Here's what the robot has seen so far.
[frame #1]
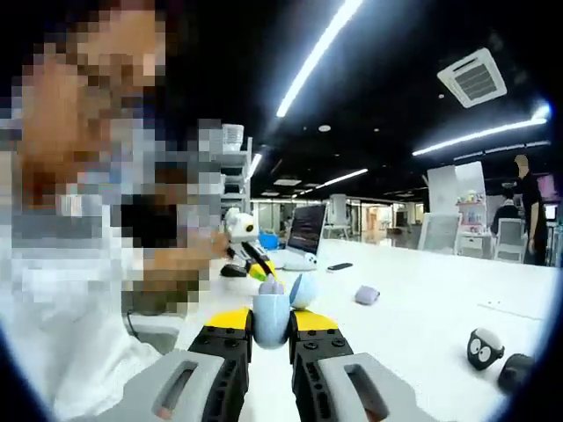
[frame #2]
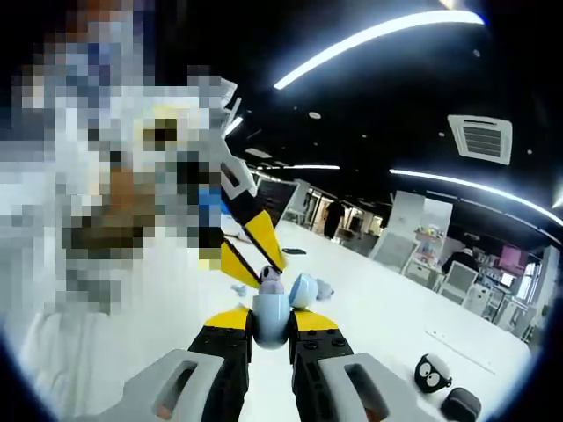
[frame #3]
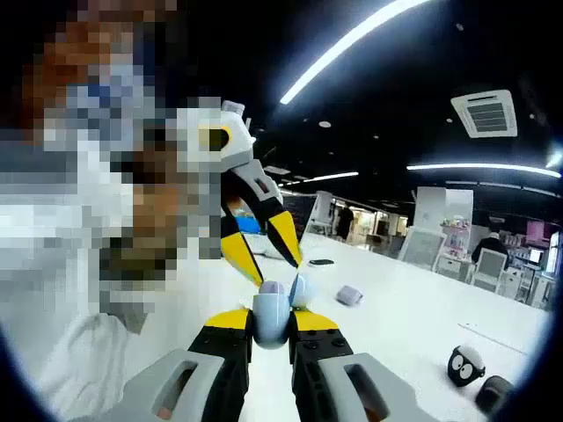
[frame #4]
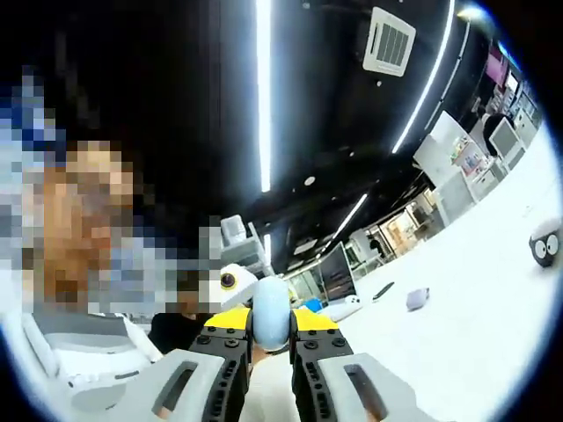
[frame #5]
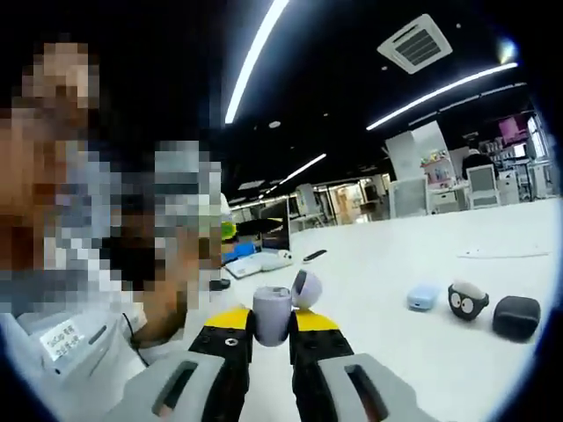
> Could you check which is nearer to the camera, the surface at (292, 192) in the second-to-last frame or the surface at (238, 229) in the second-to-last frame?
The surface at (238, 229) in the second-to-last frame.
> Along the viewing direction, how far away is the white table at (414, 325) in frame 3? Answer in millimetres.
247 mm.
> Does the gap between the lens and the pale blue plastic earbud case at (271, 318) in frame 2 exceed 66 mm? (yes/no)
Yes.
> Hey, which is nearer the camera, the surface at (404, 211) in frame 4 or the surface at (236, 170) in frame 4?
The surface at (236, 170) in frame 4.
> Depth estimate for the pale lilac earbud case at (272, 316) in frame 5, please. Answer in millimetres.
91 mm.
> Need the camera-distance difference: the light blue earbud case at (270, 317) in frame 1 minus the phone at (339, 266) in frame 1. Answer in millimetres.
-558 mm.
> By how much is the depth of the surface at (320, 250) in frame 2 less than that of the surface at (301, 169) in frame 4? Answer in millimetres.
2147 mm.
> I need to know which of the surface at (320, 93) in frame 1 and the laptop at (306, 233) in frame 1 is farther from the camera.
The surface at (320, 93) in frame 1.
